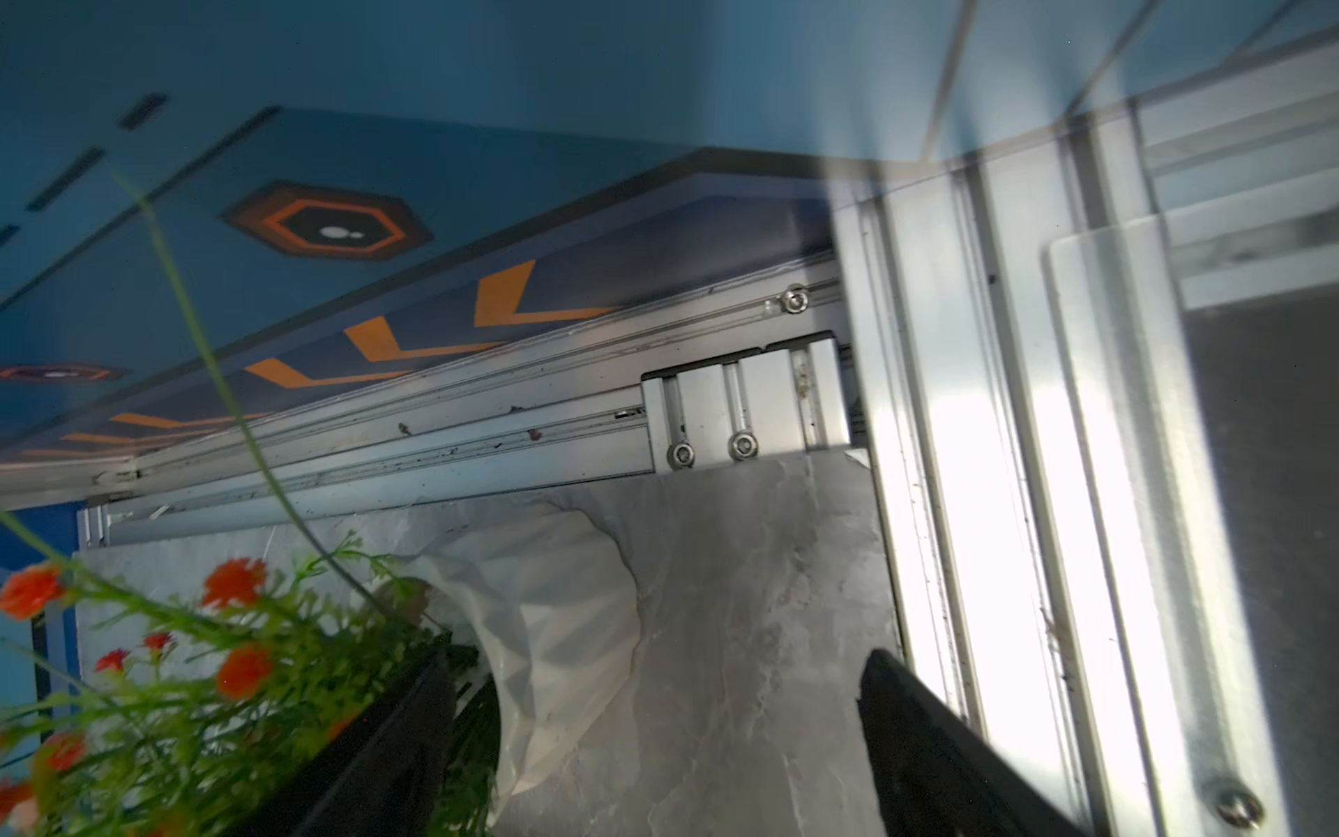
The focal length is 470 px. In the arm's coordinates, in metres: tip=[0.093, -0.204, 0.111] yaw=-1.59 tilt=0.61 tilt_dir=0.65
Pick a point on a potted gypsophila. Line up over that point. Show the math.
Potted gypsophila: at (565, 615)
Where the gripper would land: (759, 544)
Offset right in the picture ≈ -0.058 m
Offset up in the picture ≈ -0.017 m
Picture right, in the arm's axes = (cos(yaw), sin(yaw)) = (cos(-1.59), sin(-1.59)) = (-0.019, -1.000)
Picture up, in the arm's axes = (-sin(yaw), cos(yaw)) = (1.000, -0.019)
Move = offset right * picture right + offset up * picture up = -0.058 * (-0.019, -1.000) + (-0.017) * (1.000, -0.019) = (-0.016, 0.058) m
Goal = tip + move = (0.093, -0.204) + (-0.016, 0.058) = (0.077, -0.146) m
Length of the move = sqrt((-0.016)^2 + 0.058^2) = 0.060 m
Already lined up (within 0.02 m)? 0.060 >= 0.02, so no
